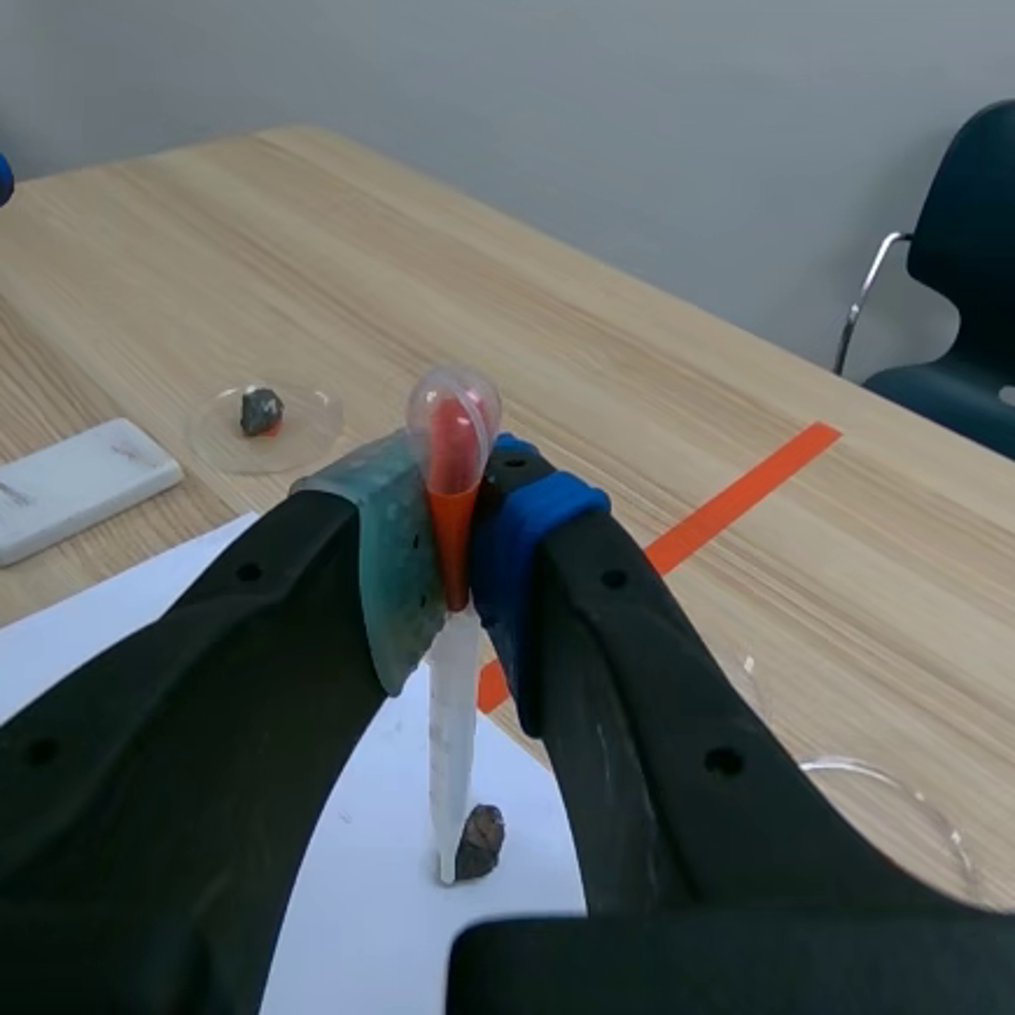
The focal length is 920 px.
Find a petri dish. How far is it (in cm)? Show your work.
Pixel: (304, 442)
Opposite edges: (190, 425), (341, 425)
Span in the image = 341 - 190 = 151 px
Physical span: about 9.0 cm
Distance = focal length * physical span / span in the image = 920 * 9.0 / 151 = 54.8 cm
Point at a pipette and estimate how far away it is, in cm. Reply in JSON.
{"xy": [453, 402], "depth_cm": 9.8}
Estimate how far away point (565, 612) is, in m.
0.089
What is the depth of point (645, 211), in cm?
126.0
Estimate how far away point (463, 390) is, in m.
0.098
